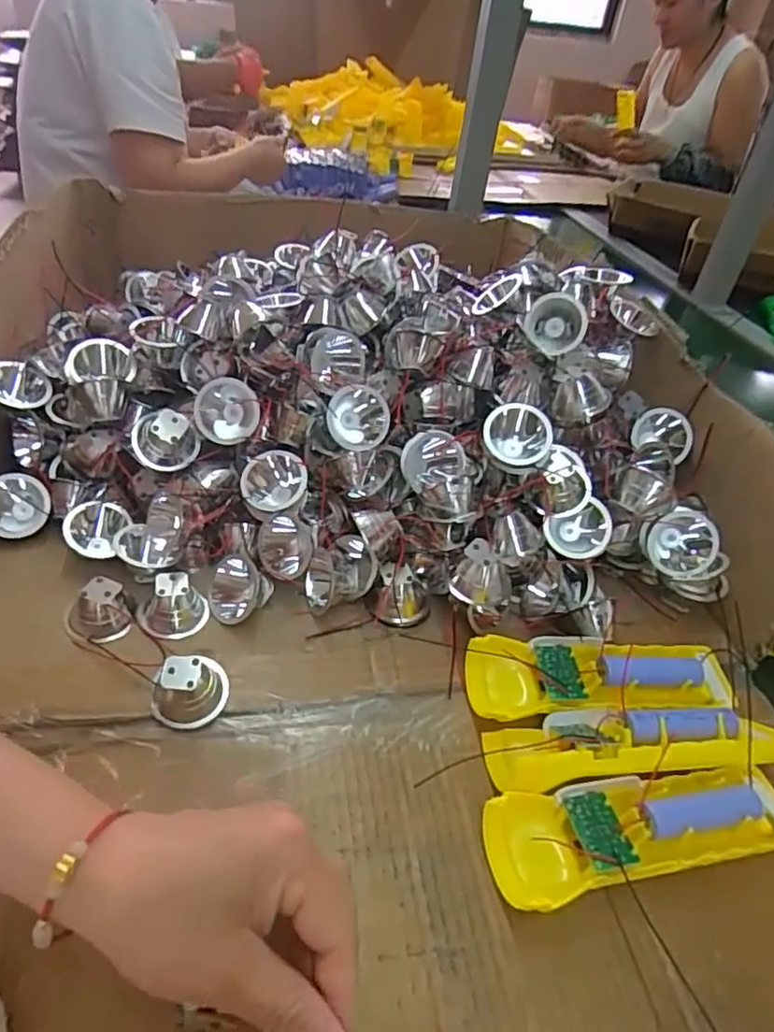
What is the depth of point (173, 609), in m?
0.383
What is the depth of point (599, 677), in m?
0.368
